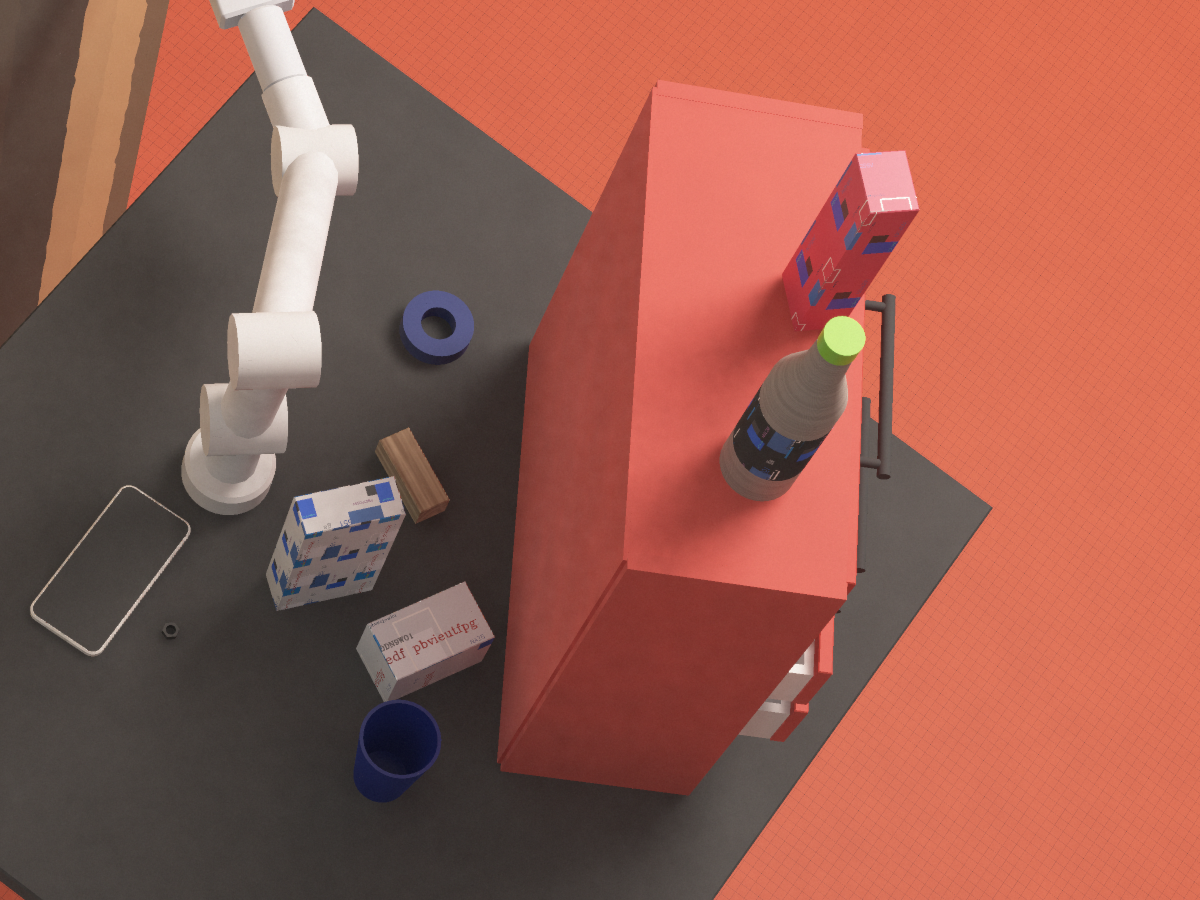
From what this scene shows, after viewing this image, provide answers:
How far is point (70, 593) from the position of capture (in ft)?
9.584

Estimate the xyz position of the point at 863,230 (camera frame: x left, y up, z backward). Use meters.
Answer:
(-0.190, 0.158, -2.470)

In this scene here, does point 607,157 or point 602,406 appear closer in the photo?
point 602,406

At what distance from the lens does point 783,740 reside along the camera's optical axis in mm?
2897

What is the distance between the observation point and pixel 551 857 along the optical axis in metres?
2.932

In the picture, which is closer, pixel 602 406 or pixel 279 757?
pixel 602 406

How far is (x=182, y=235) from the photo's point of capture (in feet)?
10.124

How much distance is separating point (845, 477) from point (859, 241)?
19.8 cm

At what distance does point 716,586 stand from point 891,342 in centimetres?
28.4

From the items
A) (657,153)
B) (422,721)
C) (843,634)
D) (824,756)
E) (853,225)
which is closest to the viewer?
(853,225)

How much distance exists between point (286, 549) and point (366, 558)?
71mm

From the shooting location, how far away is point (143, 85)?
11.525 ft

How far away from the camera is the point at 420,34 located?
431.4cm

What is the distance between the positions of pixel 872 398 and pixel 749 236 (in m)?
1.621

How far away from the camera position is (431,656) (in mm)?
2911

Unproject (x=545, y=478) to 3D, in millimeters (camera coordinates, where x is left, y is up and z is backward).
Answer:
(47, -24, -2920)

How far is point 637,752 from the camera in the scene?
2.886 metres
